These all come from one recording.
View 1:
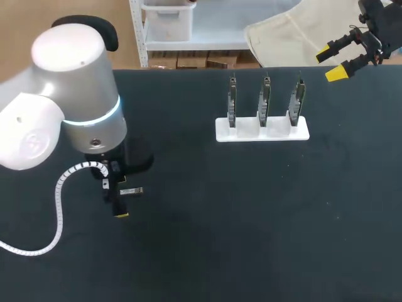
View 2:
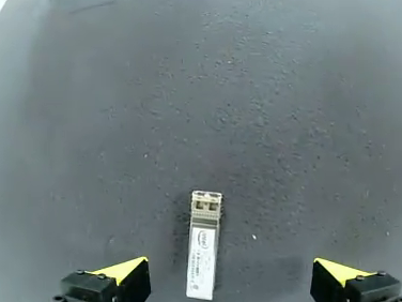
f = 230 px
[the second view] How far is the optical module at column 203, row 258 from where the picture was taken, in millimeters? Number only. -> 100
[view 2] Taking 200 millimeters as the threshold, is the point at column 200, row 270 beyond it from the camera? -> no
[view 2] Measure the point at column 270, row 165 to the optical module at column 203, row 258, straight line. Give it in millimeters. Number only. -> 56
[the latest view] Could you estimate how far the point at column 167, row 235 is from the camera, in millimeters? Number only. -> 109
